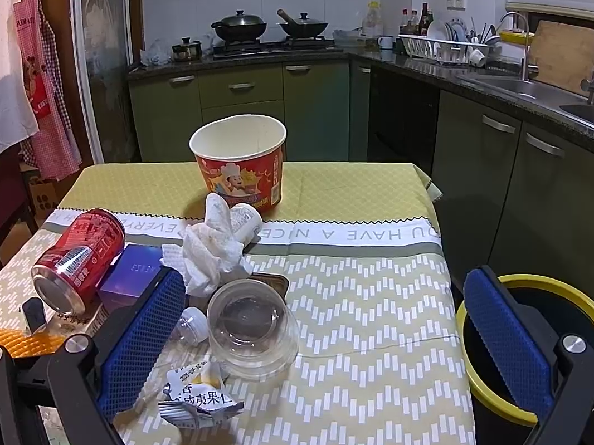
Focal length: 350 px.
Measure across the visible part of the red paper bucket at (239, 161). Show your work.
True size ~ 11.8 cm
Opposite edges: (194, 156), (282, 165)
Size in pixels = sqrt((282 - 194)**2 + (165 - 156)**2) = 88 px
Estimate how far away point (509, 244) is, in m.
0.907
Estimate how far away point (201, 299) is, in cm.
29.5
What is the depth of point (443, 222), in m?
1.261
